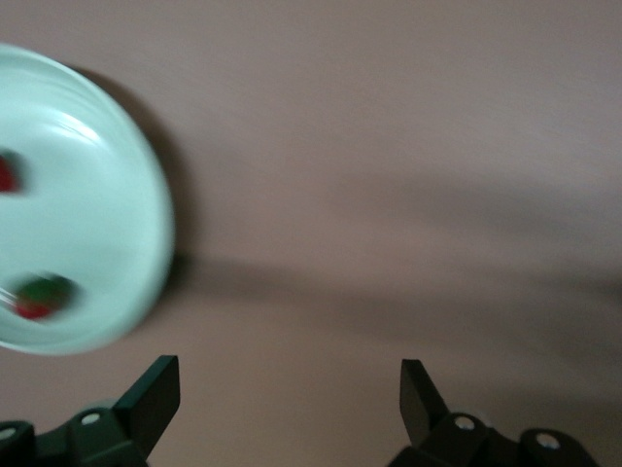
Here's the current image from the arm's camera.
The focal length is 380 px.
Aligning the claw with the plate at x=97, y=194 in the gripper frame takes 13.8cm left and 8.4cm up.
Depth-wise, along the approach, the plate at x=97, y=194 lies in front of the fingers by 9.9cm.
